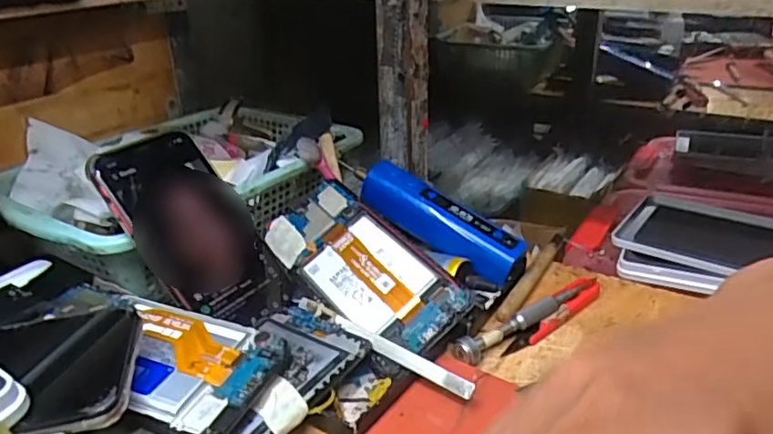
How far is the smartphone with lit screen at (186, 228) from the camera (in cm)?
37.8
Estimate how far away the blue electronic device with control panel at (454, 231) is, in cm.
45.1
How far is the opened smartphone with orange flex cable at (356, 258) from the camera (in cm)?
38.9
